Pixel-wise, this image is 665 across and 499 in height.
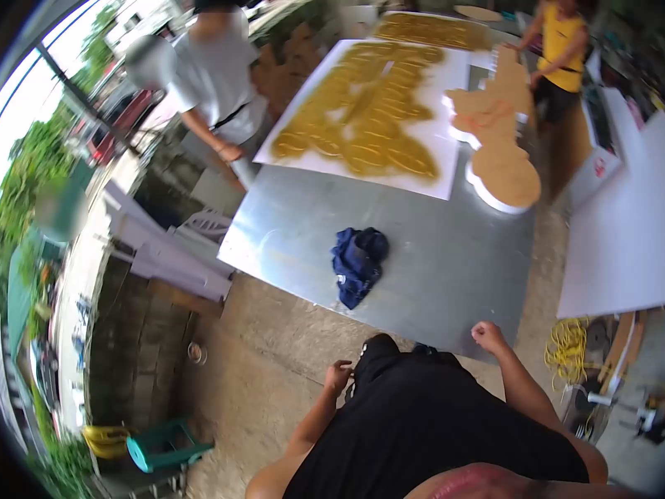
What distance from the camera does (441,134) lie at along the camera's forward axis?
964mm

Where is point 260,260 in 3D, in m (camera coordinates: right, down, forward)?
(-0.291, 0.044, 1.003)

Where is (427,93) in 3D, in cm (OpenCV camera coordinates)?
(46.9, -80.3, 106.7)

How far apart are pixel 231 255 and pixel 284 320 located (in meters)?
0.810

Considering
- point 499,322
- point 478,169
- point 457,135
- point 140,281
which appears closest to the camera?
point 499,322

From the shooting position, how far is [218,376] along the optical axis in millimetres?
1673

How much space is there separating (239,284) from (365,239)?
4.582 feet

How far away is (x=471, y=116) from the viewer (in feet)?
2.833

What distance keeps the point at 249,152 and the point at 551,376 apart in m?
2.387

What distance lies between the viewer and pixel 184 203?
146.4 centimetres

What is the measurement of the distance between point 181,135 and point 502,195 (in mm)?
1773

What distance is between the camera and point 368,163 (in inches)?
39.89

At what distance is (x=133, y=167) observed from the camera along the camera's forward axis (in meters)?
1.184

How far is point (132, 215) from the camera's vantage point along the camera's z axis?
1.146 meters

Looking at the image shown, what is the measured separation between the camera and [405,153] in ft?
3.212

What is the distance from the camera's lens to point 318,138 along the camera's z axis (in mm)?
1126

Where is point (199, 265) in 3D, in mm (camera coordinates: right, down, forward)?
(-948, 115, 1638)

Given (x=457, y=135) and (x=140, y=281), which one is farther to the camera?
(x=140, y=281)

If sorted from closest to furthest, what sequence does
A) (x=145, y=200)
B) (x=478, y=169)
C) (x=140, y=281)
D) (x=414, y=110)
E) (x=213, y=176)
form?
1. (x=478, y=169)
2. (x=414, y=110)
3. (x=145, y=200)
4. (x=140, y=281)
5. (x=213, y=176)

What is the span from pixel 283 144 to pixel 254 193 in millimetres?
281

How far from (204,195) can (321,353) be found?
1318 mm

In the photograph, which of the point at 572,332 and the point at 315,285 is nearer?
the point at 315,285
